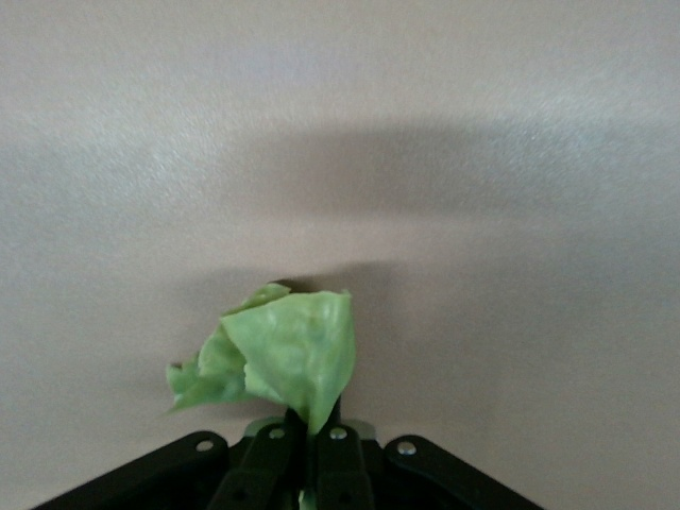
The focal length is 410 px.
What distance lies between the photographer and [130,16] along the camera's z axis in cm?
13.4

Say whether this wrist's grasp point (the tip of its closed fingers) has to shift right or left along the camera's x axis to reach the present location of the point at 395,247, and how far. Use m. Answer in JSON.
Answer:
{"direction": "right", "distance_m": 0.030}

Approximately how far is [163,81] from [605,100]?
15.6 centimetres

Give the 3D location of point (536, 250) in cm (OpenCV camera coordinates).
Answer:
(7.5, -0.4, 15.9)

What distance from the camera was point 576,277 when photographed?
0.532 ft

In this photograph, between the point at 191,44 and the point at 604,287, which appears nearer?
the point at 191,44

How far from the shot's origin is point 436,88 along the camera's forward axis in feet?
0.472

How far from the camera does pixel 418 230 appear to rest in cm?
15.5

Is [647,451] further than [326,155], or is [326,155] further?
[647,451]

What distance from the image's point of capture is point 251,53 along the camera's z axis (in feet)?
0.455

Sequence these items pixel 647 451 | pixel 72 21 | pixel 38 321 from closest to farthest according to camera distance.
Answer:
pixel 72 21
pixel 38 321
pixel 647 451

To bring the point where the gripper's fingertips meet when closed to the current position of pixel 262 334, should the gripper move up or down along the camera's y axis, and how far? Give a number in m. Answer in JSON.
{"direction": "up", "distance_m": 0.038}

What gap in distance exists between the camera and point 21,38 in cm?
13.5

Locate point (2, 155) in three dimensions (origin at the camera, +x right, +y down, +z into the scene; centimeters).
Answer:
(-11.9, -3.6, 14.3)

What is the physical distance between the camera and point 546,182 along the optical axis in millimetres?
153

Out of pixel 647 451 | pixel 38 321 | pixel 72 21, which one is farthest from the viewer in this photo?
pixel 647 451

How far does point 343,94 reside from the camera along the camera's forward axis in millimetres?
143

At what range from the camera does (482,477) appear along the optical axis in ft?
0.324

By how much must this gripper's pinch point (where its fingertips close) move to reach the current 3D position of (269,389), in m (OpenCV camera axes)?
(-0.013, -0.021, -0.035)

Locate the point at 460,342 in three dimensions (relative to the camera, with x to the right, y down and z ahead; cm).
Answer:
(4.7, 3.4, 16.6)

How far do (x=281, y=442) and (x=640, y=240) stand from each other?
15.3cm

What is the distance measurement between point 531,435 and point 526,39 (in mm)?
158

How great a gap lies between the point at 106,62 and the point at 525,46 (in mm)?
143

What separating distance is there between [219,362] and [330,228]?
0.062 metres

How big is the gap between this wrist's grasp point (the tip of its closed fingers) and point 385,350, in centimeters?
3.8

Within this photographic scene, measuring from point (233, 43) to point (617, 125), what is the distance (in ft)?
0.460

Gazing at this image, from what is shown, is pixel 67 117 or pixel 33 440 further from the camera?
pixel 33 440
